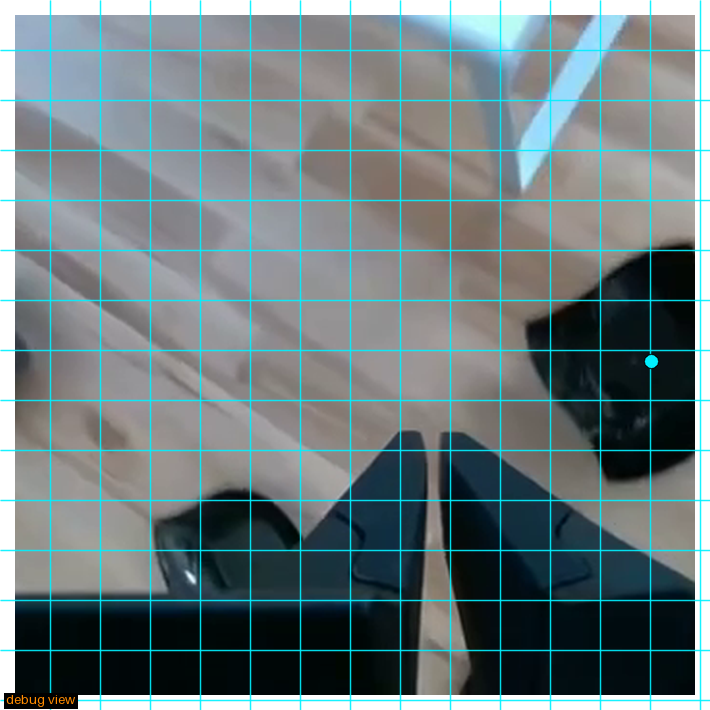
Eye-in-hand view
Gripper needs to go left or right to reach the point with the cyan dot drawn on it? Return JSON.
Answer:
{"answer": "right"}
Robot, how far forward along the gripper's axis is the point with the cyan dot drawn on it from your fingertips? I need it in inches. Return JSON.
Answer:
{"answer_in": 6.4}
